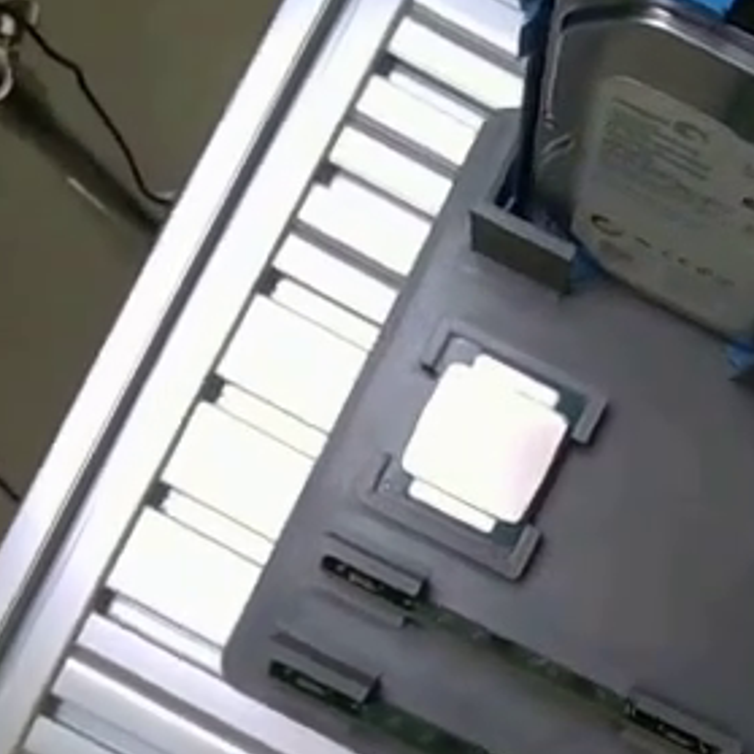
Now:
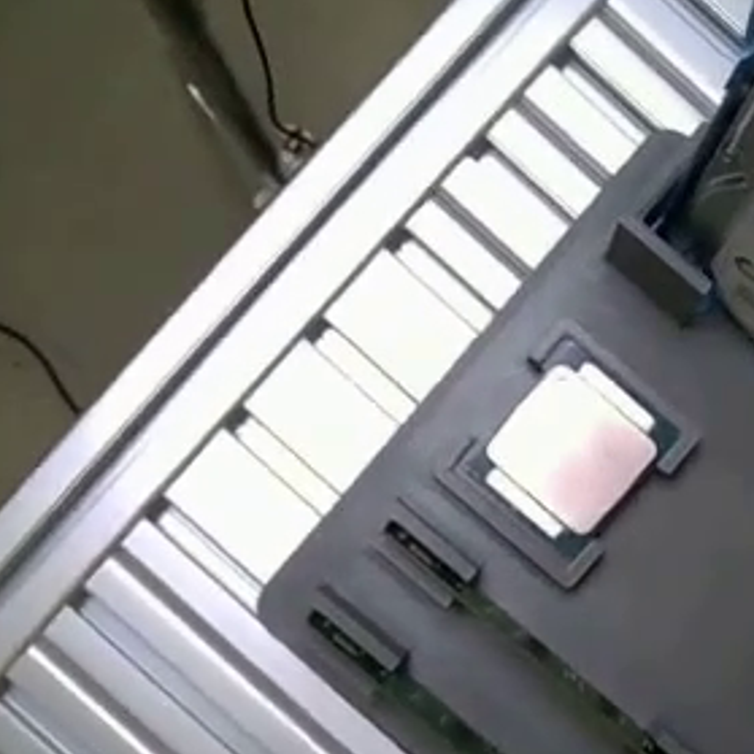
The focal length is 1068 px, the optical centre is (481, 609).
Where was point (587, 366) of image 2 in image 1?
[480, 358]
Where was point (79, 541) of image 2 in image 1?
[38, 647]
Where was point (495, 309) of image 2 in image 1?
[379, 324]
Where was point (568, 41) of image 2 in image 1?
[386, 47]
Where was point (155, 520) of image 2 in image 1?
[104, 611]
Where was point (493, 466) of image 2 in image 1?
[412, 477]
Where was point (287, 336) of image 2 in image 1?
[187, 401]
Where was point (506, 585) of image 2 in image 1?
[455, 589]
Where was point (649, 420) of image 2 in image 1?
[553, 395]
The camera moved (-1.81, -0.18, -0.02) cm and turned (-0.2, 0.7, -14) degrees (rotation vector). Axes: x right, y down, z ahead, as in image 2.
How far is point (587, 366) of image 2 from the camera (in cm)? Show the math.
Match in image 1: (480, 358)
Lens distortion: small
Corrected for the turn = (480, 358) rotated by (0.2, -0.7, 14) degrees = (528, 360)
Shift in x = 528 - 587 = -59 px
Pixels from centre = 528 - 481 = 47 px
Depth = (focal length · move right - pixels from centre · move ahead) / shift = (1068 · (-1.81) - 47 · (-0.02)) / (-59) = (-1933.08 - (-0.94)) / (-59) = -1932.14 / (-59) = 32.7 cm
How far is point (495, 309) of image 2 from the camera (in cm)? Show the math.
Match in image 1: (379, 324)
Lens distortion: small
Corrected for the turn = (379, 324) rotated by (0.2, -0.7, 14) degrees = (438, 302)
Shift in x = 438 - 495 = -57 px
Pixels from centre = 438 - 481 = -43 px
Depth = (focal length · move right - pixels from centre · move ahead) / shift = (1068 · (-1.81) - (-43) · (-0.02)) / (-57) = (-1933.08 - 0.86) / (-57) = -1933.94 / (-57) = 33.9 cm
